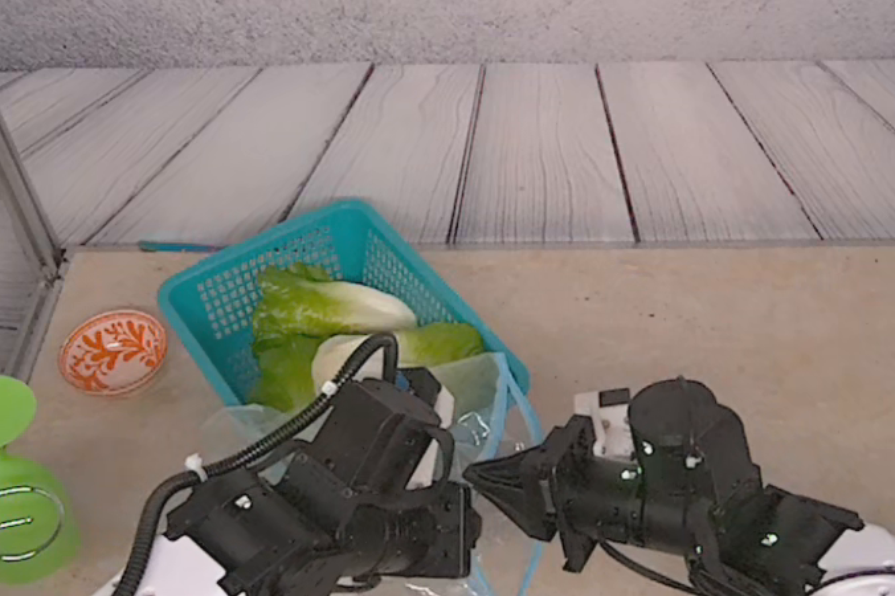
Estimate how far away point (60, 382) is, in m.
1.048
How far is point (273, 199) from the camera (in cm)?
121.9
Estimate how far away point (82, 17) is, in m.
1.035
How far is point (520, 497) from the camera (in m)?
0.706
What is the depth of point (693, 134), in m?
1.156
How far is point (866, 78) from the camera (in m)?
1.100
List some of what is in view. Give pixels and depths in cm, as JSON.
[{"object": "orange patterned bowl", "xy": [117, 350], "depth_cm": 111.1}, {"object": "green plastic goblet", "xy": [21, 525], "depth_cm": 68.0}]
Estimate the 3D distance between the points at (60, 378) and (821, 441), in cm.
80.4
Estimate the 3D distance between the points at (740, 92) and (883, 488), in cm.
45.4
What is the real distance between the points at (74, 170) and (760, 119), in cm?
80.0
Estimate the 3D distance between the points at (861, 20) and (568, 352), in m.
0.469
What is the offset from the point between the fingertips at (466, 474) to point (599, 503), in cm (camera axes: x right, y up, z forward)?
9.1, -0.7, -8.7
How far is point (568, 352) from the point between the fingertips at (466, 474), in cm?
39.7
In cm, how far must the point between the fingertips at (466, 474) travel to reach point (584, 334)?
42.5
